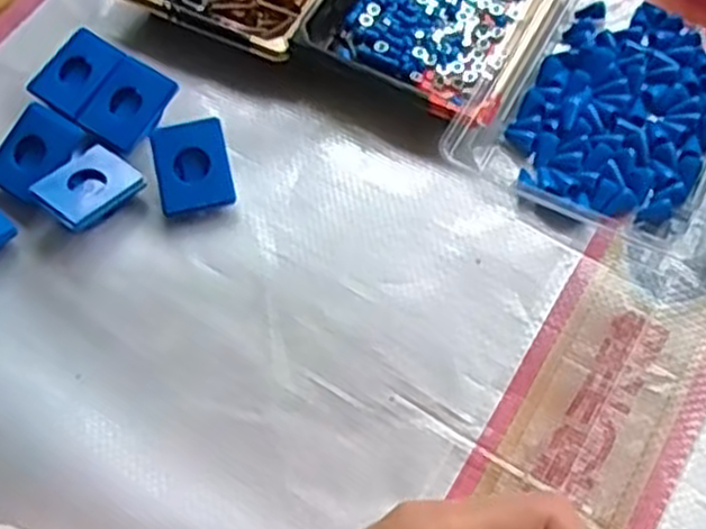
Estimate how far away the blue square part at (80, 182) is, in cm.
41.3
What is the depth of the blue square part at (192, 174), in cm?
41.6
